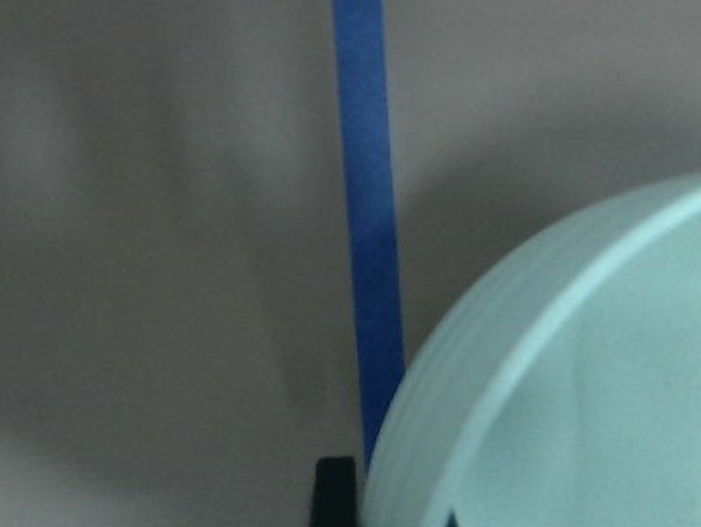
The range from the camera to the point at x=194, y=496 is 163 millimeters.
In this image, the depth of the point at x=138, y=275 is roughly 152 millimeters.
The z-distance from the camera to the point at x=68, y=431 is 154 millimeters.
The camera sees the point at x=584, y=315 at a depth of 162 millimeters.
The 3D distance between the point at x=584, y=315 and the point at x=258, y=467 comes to 73 millimeters.
